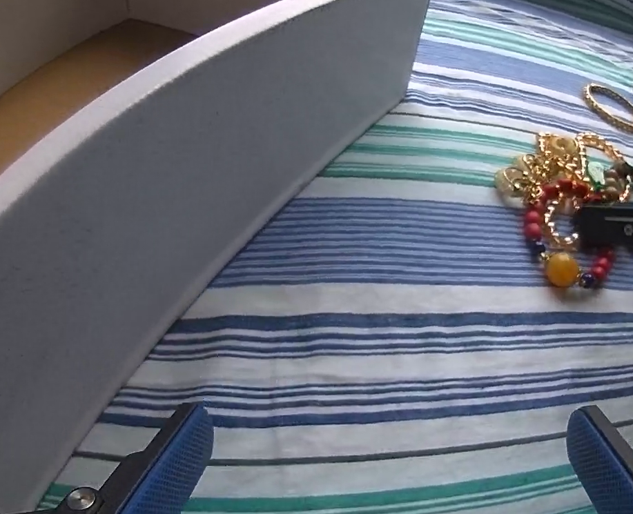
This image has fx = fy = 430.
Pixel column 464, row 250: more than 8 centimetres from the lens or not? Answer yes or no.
yes
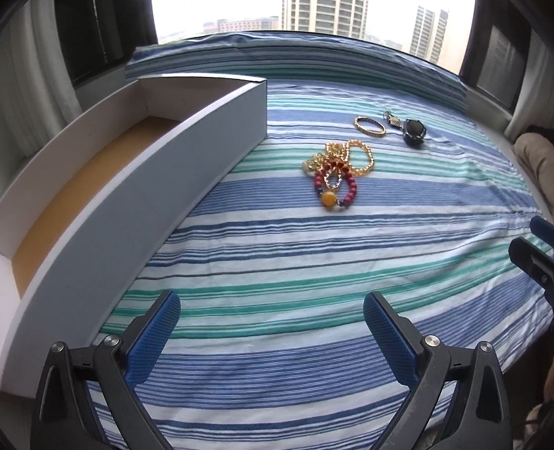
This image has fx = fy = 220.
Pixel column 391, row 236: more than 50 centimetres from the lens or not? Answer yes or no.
no
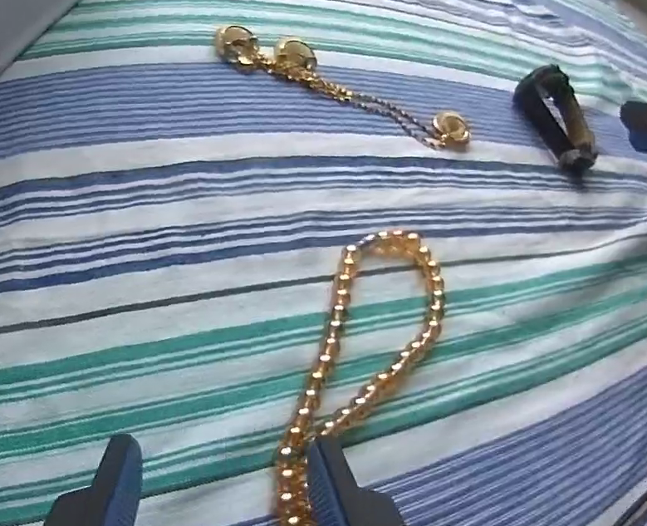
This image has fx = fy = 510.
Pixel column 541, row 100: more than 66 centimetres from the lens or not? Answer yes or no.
no
